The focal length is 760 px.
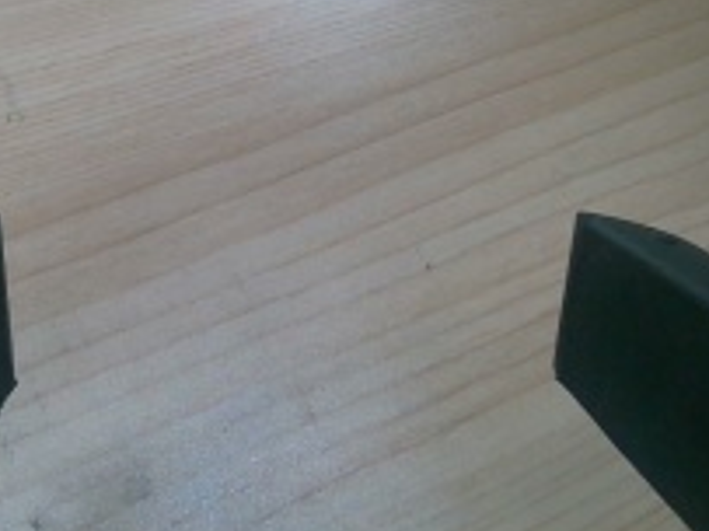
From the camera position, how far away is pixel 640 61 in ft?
0.672

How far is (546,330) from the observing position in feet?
0.530

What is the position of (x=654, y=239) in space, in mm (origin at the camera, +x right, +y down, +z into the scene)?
(34, -3, 97)

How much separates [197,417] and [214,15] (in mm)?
109

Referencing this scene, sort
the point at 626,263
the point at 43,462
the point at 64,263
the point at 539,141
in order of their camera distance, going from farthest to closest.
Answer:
the point at 539,141 → the point at 64,263 → the point at 43,462 → the point at 626,263

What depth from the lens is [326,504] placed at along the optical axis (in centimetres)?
13.7

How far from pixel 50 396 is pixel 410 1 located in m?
0.138

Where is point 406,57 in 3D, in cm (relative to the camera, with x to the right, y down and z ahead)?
(1.3, -5.3, 19.5)

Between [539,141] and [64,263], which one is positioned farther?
[539,141]

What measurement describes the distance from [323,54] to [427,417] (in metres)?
0.095

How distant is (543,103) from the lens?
0.193m

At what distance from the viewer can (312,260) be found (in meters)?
0.162

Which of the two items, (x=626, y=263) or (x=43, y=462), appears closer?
(x=626, y=263)

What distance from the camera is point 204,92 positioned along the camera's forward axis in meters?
0.181

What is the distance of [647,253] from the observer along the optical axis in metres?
0.093

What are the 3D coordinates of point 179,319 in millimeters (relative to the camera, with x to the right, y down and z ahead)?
(-35, 11, 150)

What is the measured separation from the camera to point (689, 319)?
0.284ft

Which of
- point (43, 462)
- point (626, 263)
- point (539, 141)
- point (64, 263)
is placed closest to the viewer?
point (626, 263)

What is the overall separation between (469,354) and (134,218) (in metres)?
0.075

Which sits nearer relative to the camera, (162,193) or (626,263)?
(626,263)

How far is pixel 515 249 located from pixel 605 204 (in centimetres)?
2.6

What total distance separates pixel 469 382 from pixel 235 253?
53mm

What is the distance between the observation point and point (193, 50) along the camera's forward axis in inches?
7.37
